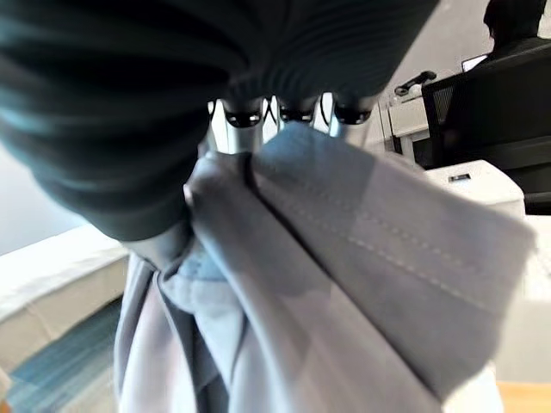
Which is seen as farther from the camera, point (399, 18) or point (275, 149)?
point (275, 149)

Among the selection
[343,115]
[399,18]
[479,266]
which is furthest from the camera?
[343,115]

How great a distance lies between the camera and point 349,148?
90mm

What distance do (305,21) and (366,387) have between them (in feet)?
0.289

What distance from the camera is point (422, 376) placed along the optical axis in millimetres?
74

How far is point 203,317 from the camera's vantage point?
0.099 m

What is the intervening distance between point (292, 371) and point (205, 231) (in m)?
0.049

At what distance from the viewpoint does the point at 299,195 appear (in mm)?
89

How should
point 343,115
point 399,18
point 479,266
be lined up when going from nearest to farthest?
1. point 399,18
2. point 479,266
3. point 343,115

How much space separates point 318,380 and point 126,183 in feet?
0.237

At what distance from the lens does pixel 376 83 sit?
8.6 cm

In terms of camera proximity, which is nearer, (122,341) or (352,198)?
(352,198)

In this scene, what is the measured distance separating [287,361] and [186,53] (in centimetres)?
7.8

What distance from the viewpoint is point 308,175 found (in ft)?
0.292

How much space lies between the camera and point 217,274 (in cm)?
9.2

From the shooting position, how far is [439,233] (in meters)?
0.076

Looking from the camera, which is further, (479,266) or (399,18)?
(479,266)

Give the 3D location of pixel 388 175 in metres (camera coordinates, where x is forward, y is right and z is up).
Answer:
(0.071, 0.033, 0.012)

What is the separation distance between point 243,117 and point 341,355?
0.098 meters

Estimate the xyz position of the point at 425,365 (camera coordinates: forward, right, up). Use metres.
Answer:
(0.074, 0.044, -0.039)

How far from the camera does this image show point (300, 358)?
7.6cm

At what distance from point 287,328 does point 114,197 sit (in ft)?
0.191

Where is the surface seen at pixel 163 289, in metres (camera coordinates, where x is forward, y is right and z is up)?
(0.107, -0.039, -0.027)
